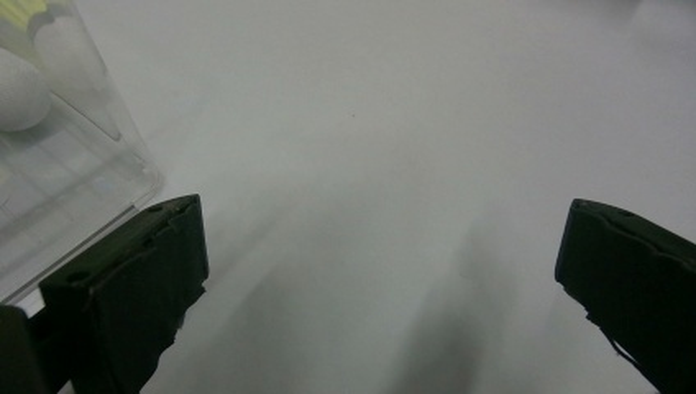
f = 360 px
(1) From the viewpoint of this shot, is point x=79, y=240 under 200 mm away? Answer yes or no.
Solution: yes
(2) Distance of point x=79, y=240 relative to point x=260, y=271? (Unit: mm)
Solution: around 56 mm
(3) Tell me the distance from the viewpoint to point x=514, y=109. (Unit: mm)
Solution: around 179 mm
(4) Which is nearest the camera out of point x=432, y=110 and point x=30, y=299?
Solution: point x=30, y=299
(5) Verify: point x=614, y=232 has smaller depth from the camera than point x=260, y=271. Answer yes or no.
Solution: yes
(6) I'd like the distance from the camera to point x=322, y=270. (Unit: mm)
Solution: around 120 mm
(7) If you measured straight from point x=514, y=109 to point x=614, y=232 with a ruler, what would you get? (Unit: mm)
Solution: around 123 mm
